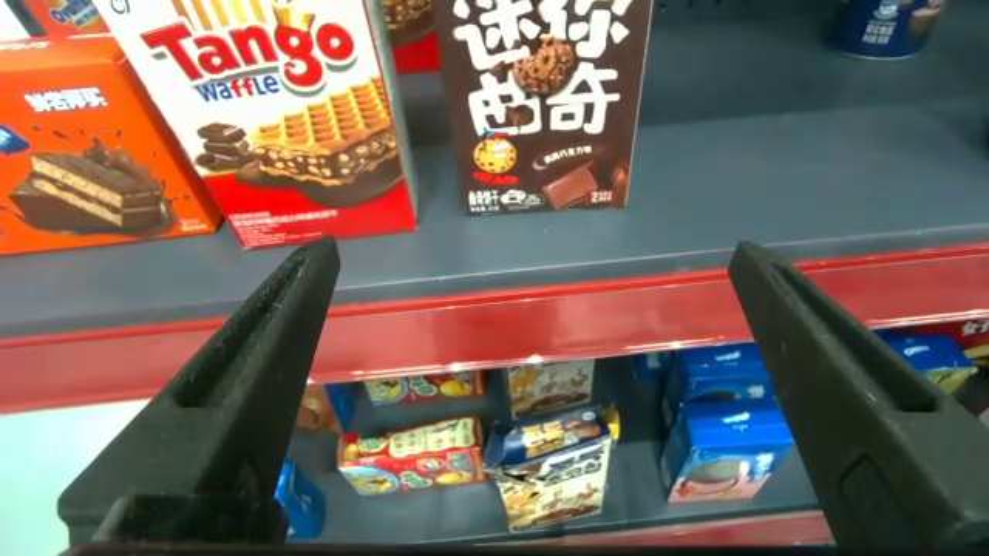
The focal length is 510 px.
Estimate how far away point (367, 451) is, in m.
0.537
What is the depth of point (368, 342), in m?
0.250
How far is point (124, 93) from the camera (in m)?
0.226
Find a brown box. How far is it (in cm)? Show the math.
Position in the image: (540, 101)
Edge pixels: (448, 107), (640, 107)
Size in the image = 640 - 448 = 192 px
True size ≈ 9.0 cm
Depth = focal length × true size / size in the image = 510 × 9.0 / 192 = 23.9 cm
